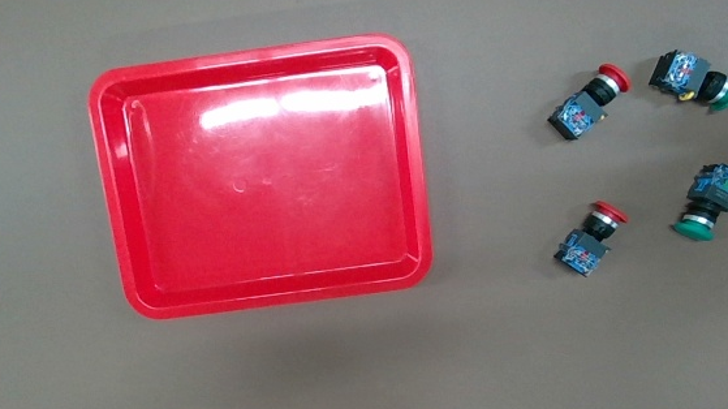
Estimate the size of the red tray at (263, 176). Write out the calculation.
True size ≈ 33.0 cm
Opposite edges: (106, 198), (421, 156)
Size in the image = √((421 - 106)² + (198 - 156)²) = 318 px
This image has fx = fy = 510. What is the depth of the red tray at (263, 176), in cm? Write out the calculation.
Depth = focal length · true size / size in the image = 510 · 33.0 / 318 = 52.9 cm
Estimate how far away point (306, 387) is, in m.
0.583
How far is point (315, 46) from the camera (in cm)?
50.0
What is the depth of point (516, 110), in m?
0.541
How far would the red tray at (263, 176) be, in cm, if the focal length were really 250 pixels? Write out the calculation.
Depth = focal length · true size / size in the image = 250 · 33.0 / 318 = 25.9 cm
